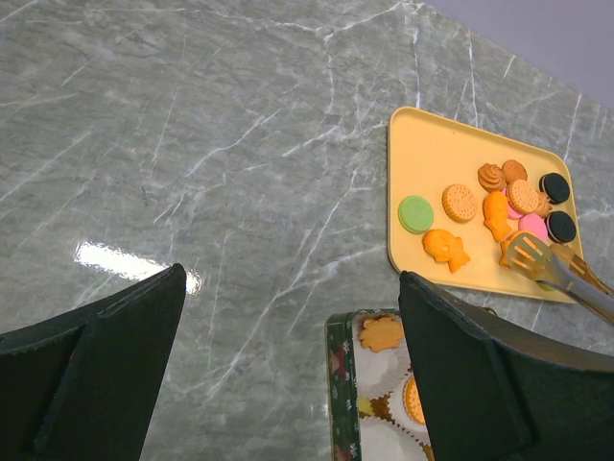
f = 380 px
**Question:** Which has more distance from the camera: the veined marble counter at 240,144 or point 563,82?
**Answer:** That would be point 563,82.

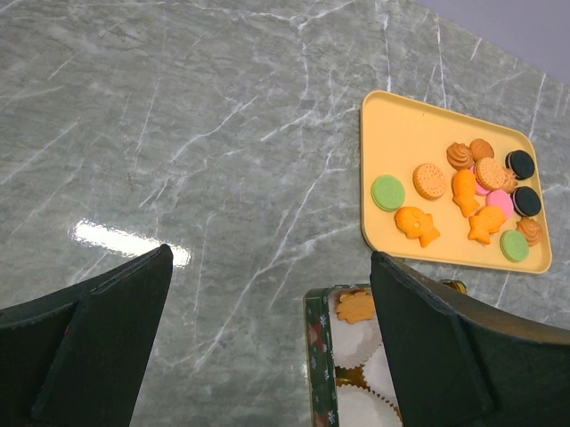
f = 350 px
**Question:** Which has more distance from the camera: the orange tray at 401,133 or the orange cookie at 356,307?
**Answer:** That would be the orange tray.

